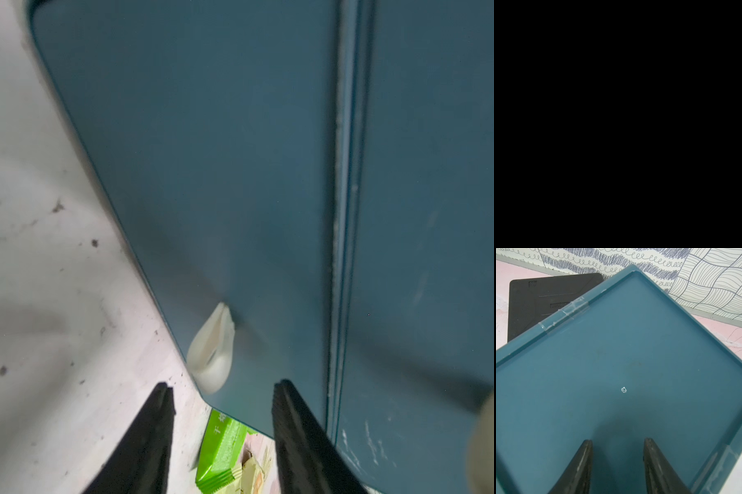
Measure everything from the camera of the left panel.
**What is the depth gap between the gripper fingertips and the green cookie packet located at x=222, y=449, along the approach direction only? I need it in millimetres. Number only.**
41

**Hey, is the hand aimed at the green cookie packet located at x=222, y=449 to within about 40 millimeters? Answer yes or no.**
no

